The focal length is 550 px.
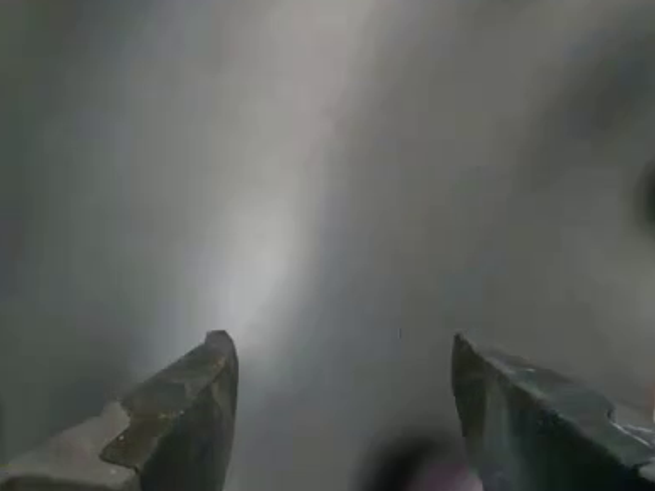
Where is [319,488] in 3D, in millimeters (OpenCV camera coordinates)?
(-4, 112, 248)

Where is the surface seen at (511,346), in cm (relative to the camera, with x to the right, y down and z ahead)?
(9.7, 5.3, 29.4)

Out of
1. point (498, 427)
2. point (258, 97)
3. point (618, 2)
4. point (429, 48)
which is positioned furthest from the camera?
point (618, 2)

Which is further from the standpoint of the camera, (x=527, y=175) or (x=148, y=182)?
(x=527, y=175)

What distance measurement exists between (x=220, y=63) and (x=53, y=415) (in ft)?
0.589

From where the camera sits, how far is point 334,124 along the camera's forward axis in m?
0.284

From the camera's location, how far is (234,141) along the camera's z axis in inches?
10.46

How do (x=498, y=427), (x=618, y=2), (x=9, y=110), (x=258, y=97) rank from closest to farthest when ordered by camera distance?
(x=498, y=427)
(x=9, y=110)
(x=258, y=97)
(x=618, y=2)

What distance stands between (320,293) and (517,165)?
0.138 metres

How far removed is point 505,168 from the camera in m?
0.312

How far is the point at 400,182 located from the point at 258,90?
0.086 meters

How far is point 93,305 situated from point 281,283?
85 mm

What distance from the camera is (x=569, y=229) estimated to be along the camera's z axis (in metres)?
0.319

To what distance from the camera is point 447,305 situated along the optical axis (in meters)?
0.286

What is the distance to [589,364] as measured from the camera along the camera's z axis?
30.7 cm

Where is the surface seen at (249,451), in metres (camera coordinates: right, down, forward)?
(-0.035, 0.092, 0.242)

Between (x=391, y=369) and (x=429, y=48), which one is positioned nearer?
(x=391, y=369)

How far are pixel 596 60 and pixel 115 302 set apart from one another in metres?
0.314

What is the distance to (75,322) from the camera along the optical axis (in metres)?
0.229

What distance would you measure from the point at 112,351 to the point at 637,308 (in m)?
0.287

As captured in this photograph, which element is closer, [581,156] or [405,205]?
[405,205]

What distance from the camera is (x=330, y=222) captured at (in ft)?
0.898

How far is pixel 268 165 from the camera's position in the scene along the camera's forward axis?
26.9 centimetres
